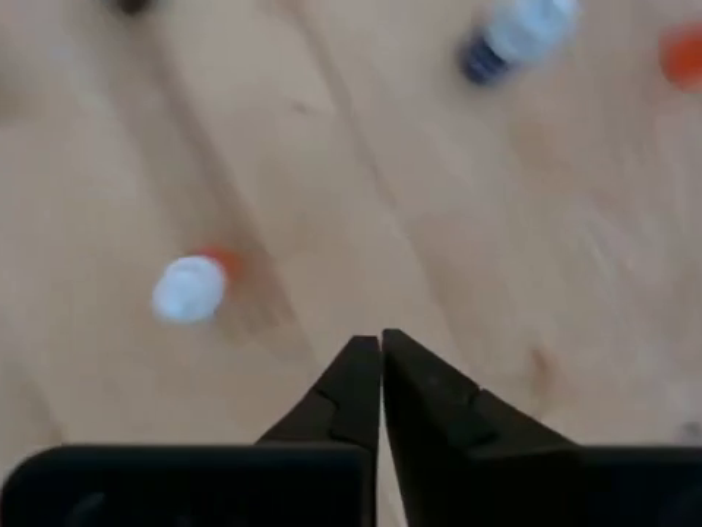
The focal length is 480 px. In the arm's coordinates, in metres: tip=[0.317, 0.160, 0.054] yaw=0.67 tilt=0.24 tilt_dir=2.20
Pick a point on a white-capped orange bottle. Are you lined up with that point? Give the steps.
White-capped orange bottle: pixel (192, 287)
Spot straight below the gripper: (361, 298)
Error right in the image ≈ -0.046 m
Error up in the image ≈ 0.012 m
Image right, in the arm's axes = (cos(yaw), sin(yaw)) = (cos(0.67), sin(0.67)) = (0.784, 0.621)
Image up, in the arm's axes = (-sin(yaw), cos(yaw)) = (-0.621, 0.784)
Move = error right · image right + error up · image up = -0.046 · (0.784, 0.621) + 0.012 · (-0.621, 0.784) = (-0.044, -0.019) m
Goal = tip + move = (0.317, 0.160) + (-0.044, -0.019) = (0.273, 0.141) m
Length of the move = √((-0.044)² + (-0.019)²) = 0.048 m
Lined up (within 0.02 m)? 0.048 ≥ 0.02, so no
